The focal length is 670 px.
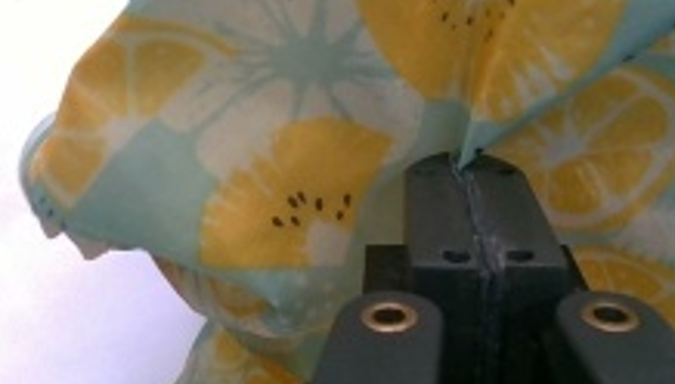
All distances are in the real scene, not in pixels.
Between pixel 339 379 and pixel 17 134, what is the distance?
1.071 ft

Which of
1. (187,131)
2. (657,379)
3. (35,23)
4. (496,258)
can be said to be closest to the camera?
(657,379)

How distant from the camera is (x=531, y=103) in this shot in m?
0.099

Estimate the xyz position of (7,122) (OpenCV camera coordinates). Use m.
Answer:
(-0.166, -0.036, 0.351)

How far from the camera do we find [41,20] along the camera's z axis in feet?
1.374

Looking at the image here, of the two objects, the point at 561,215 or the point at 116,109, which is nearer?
the point at 116,109

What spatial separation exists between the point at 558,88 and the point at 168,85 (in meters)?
0.057

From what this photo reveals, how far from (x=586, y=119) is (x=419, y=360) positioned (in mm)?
62

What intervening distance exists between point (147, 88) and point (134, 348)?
0.180 metres

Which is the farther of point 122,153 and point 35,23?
point 35,23

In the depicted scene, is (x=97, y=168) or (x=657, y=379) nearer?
(x=657, y=379)

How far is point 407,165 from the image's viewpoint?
115 mm

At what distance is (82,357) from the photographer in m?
0.256

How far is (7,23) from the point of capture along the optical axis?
0.417 meters

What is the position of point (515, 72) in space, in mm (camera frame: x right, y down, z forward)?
(26, -18, 97)

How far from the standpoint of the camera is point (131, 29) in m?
0.099

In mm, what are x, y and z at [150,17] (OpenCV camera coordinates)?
(-27, -25, 97)

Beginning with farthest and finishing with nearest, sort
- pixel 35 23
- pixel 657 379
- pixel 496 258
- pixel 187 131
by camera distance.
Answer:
pixel 35 23 > pixel 187 131 > pixel 496 258 > pixel 657 379

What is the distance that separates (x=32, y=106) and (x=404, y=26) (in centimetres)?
31.1

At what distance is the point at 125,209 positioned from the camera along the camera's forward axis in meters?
0.103

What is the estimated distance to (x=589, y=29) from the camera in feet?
0.320

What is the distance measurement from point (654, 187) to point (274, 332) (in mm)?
73

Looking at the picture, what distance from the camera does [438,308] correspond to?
73 millimetres
